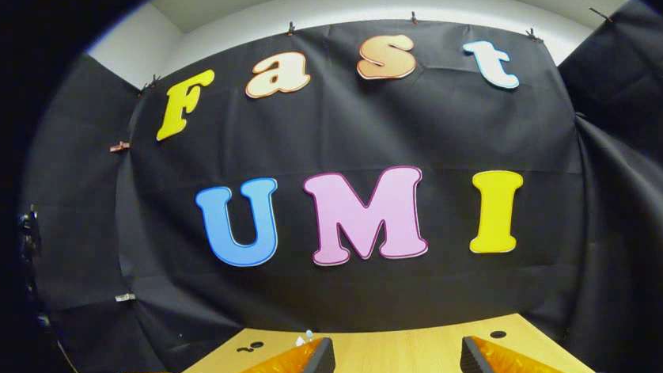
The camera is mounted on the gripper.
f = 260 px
| distance camera to the spot at (232, 115) (cm) | 71 |
| the spot at (264, 197) camera range (cm) | 68 |
| 3D dist the spot at (264, 197) to the spot at (232, 115) (cm) | 31 |
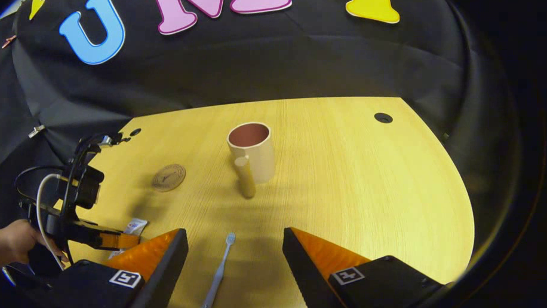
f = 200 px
| distance camera to the spot at (150, 274) (cm) | 7 |
| the spot at (325, 232) camera range (cm) | 27 |
| 3D dist the spot at (325, 232) to the spot at (291, 149) (cm) | 22 |
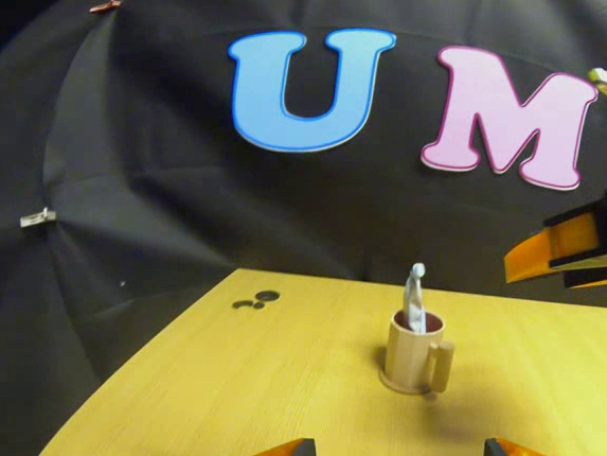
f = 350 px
| distance camera to the spot at (307, 268) (cm) | 83 |
| the spot at (476, 413) camera range (cm) | 34 |
| 3D dist the spot at (307, 268) to the spot at (417, 225) (cm) | 29 |
